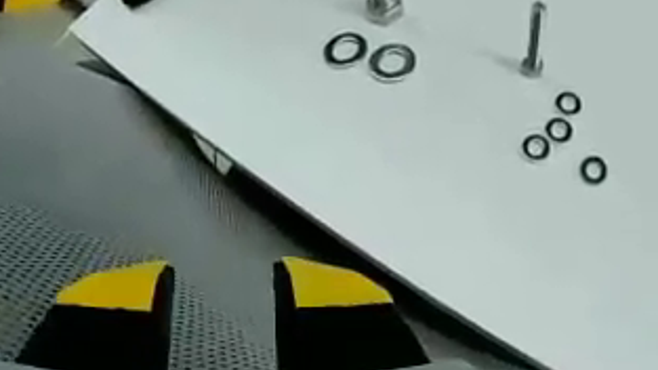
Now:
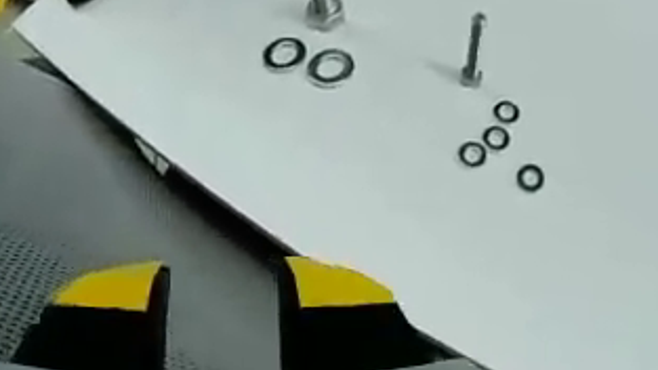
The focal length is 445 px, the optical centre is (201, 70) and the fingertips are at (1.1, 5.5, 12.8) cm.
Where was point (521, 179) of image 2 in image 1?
[584, 172]
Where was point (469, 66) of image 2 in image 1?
[530, 56]
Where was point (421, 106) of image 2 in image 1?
[482, 99]
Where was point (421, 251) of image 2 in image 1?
[484, 247]
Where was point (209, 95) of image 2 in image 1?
[270, 93]
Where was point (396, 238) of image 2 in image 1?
[459, 234]
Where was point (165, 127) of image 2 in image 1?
[226, 126]
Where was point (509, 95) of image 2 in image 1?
[571, 86]
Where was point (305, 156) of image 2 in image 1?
[368, 152]
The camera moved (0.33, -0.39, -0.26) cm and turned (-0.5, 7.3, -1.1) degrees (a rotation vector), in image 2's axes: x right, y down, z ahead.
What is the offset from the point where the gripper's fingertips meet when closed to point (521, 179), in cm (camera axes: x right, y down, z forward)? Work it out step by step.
Same point in image 1: (584, 172)
Lens distortion: too large to triangulate
Depth by eye ~ 21.8 cm
Right of the camera ~ 19.9 cm
Down from the camera ~ 6.8 cm
From the fingertips = (right, down, depth) - fingertips = (19.9, 6.8, 21.8) - (1.1, 5.5, 12.8) = (18.8, 1.3, 9.0) cm
Between the fingers? no
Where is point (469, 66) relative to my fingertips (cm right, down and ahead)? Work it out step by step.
Same point in image 1: (530, 56)
Lens distortion: too large to triangulate
Depth by eye ~ 26.8 cm
Right of the camera ~ 18.6 cm
Down from the camera ~ -0.3 cm
From the fingertips = (right, down, depth) - fingertips = (18.6, -0.3, 26.8) - (1.1, 5.5, 12.8) = (17.5, -5.8, 14.0) cm
Between the fingers? no
